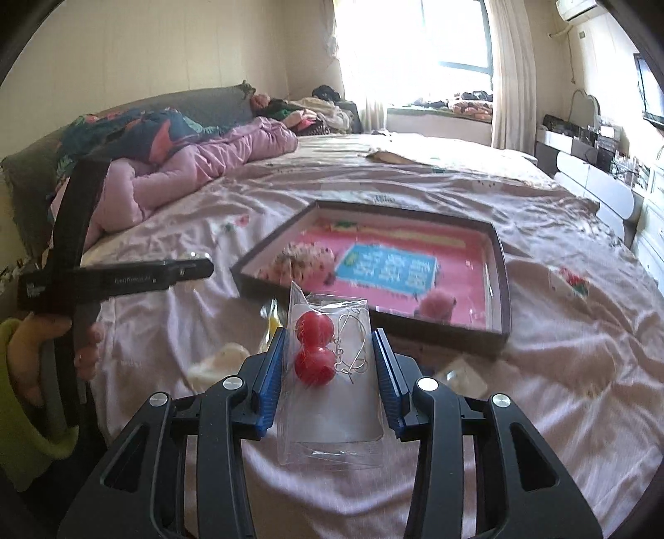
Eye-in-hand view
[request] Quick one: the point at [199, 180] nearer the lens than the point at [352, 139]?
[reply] Yes
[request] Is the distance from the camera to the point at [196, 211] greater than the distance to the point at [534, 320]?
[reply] Yes
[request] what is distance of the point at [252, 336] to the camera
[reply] 9.6 in
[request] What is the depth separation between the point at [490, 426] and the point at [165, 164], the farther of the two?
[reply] 26.4 in
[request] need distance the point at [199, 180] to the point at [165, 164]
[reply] 6.1 in
